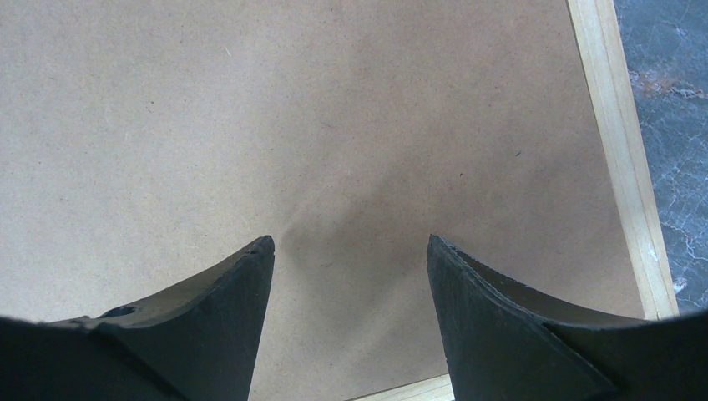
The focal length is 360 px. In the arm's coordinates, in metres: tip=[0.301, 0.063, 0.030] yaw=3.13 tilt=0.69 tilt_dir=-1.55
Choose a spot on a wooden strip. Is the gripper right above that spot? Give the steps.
Wooden strip: at (594, 16)
Spot straight below the gripper: (350, 234)
Gap right in the image ≈ 0.097 m
Gap up in the image ≈ 0.089 m
Image right, in the arm's axes = (cos(yaw), sin(yaw)) = (cos(3.13), sin(3.13)) = (-1.000, 0.012)
Image up, in the arm's axes = (-sin(yaw), cos(yaw)) = (-0.012, -1.000)
Move = gap right × image right + gap up × image up = 0.097 × (-1.000, 0.012) + 0.089 × (-0.012, -1.000) = (-0.098, -0.088) m
Goal = tip + move = (0.301, 0.063) + (-0.098, -0.088) = (0.203, -0.025) m
Length of the move = √((-0.098)² + (-0.088)²) = 0.132 m
Lined up (within 0.02 m)? 0.132 ≥ 0.02, so no
